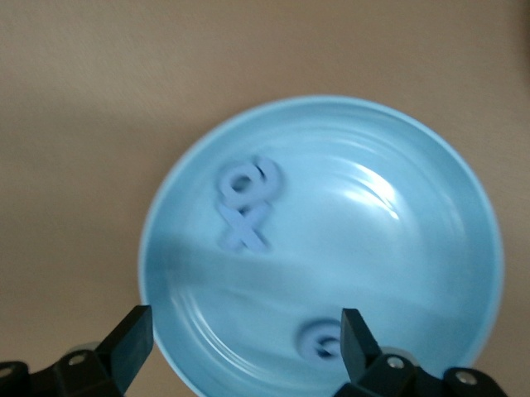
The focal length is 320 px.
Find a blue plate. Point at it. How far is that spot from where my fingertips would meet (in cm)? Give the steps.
Where the fingertips would meet: pixel (247, 323), depth ≈ 16.4 cm
Blue plate: pixel (317, 206), depth ≈ 19.2 cm
Forward = object depth − fingertip depth = 19.2 − 16.4 = 2.8 cm
Right of the fingertips ≈ 4.0 cm
Down from the fingertips ≈ -6.0 cm
Distance = √(forward² + right² + down²) = √(2.8² + 4.0² + (-6.0)²) = 7.7 cm
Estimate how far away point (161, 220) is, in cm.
17.7
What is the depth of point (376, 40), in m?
0.182
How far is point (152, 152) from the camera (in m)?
0.193
